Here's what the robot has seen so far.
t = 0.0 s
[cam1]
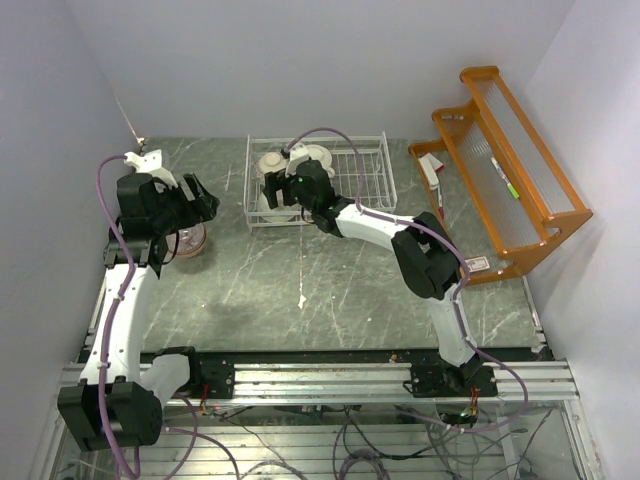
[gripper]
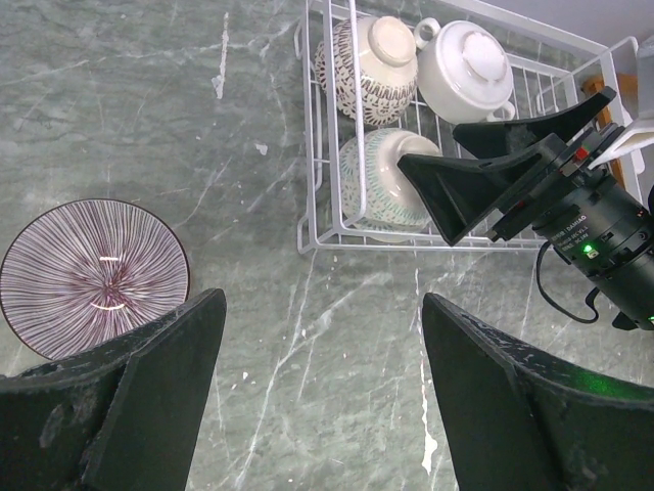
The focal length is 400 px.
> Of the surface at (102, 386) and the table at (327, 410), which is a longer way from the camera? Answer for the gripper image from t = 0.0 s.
the table at (327, 410)
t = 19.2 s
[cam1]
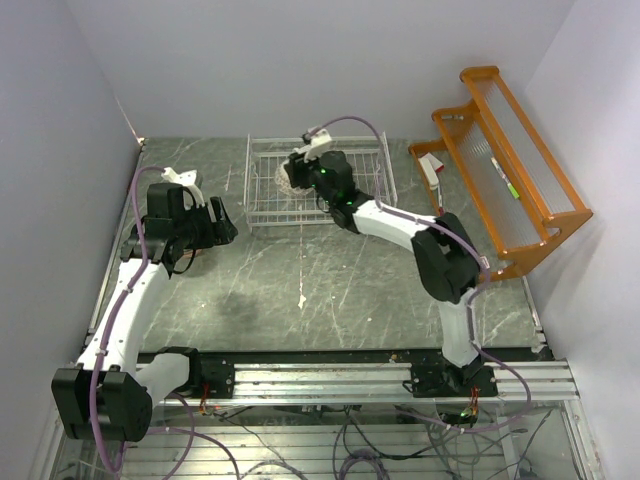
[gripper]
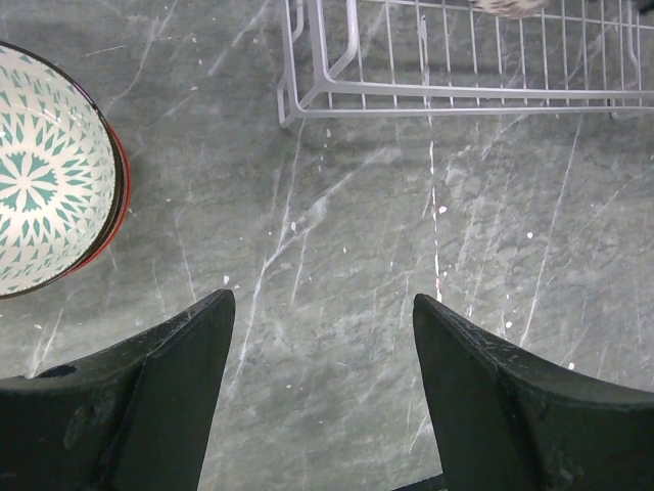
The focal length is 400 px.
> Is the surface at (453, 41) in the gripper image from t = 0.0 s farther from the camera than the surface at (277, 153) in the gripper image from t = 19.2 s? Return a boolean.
true
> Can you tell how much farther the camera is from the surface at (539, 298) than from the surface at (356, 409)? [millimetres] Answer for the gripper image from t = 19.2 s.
71mm
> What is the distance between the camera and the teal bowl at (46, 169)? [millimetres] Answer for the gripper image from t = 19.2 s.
195mm
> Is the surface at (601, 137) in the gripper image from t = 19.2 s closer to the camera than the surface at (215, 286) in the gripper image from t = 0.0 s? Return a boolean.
false
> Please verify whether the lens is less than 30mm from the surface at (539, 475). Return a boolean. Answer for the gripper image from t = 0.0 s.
false
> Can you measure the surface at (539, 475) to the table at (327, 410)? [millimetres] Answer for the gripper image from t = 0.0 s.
331mm
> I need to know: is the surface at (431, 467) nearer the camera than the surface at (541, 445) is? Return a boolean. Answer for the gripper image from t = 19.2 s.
false
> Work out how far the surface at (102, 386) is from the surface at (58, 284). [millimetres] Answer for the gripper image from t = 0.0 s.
260mm
